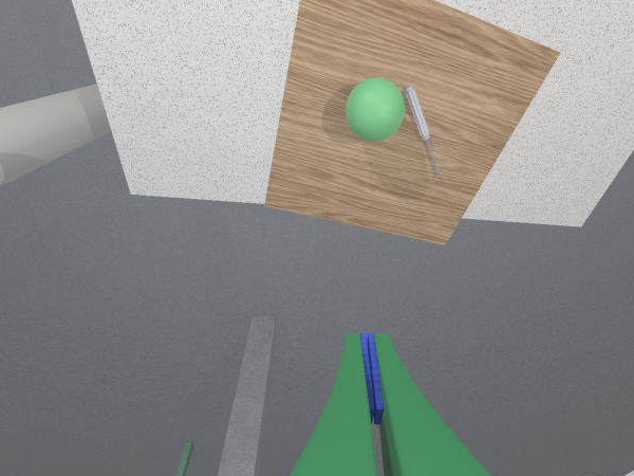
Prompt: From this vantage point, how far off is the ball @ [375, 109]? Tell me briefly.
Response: The ball @ [375, 109] sits about 33.7 centimetres away.

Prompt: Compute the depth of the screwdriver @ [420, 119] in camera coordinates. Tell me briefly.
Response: The screwdriver @ [420, 119] sits about 39.9 centimetres away.

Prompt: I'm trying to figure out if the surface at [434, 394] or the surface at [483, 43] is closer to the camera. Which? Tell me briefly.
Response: Going with the surface at [483, 43].

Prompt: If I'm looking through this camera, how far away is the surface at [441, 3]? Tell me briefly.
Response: It's about 33.8 centimetres away.

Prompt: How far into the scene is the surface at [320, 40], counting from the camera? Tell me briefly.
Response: I'd estimate 36.2 centimetres.

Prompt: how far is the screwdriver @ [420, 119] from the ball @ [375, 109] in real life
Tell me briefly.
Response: Looks like 9.8 centimetres.

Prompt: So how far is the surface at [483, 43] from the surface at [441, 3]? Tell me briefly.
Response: It's about 7.3 centimetres.

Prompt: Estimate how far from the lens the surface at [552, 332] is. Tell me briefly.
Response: About 197.9 centimetres from the camera.

